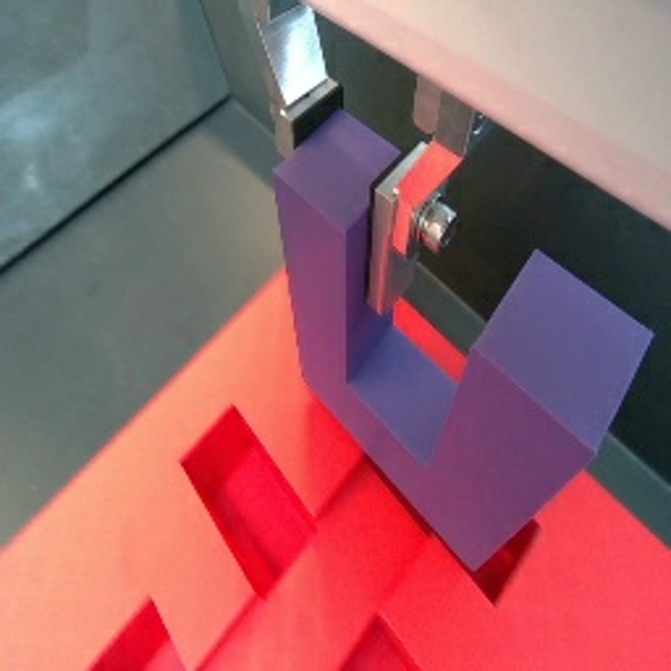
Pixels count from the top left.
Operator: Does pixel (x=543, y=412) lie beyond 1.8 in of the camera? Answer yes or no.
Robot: Yes.
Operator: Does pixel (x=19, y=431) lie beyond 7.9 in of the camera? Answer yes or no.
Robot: Yes.
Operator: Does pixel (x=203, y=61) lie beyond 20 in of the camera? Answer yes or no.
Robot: No.
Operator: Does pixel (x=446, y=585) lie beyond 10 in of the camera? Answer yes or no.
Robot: No.
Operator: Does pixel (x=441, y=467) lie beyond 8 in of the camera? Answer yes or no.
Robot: No.
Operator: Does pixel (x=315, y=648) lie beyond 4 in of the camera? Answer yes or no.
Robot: Yes.
